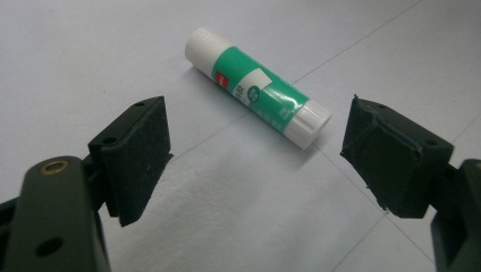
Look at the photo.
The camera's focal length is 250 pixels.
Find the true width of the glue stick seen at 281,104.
2.4 cm
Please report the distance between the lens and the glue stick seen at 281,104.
13.1 cm
